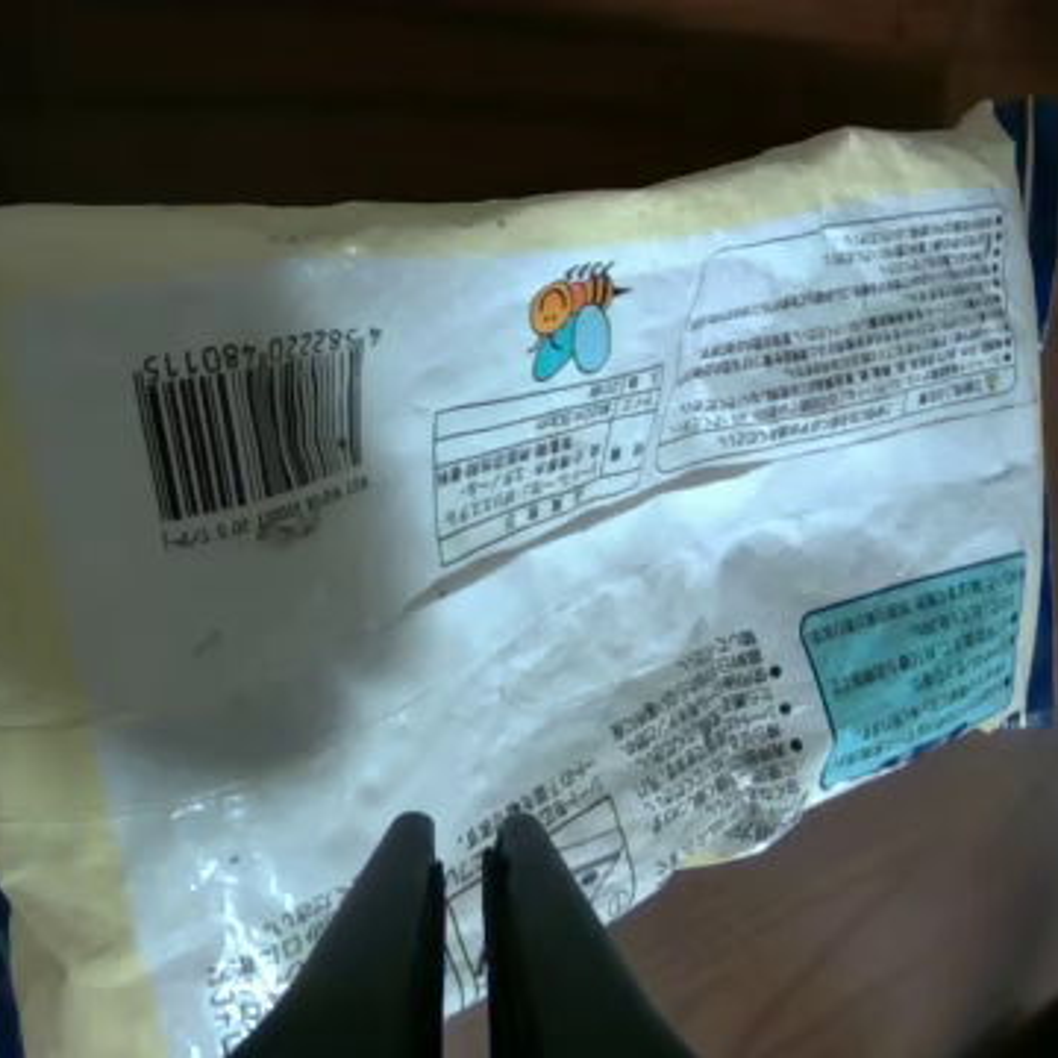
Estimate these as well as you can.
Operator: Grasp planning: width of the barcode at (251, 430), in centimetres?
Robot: 1.4
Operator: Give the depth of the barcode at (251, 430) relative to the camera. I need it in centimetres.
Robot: 10.0
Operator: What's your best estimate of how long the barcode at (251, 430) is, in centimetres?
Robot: 2.3
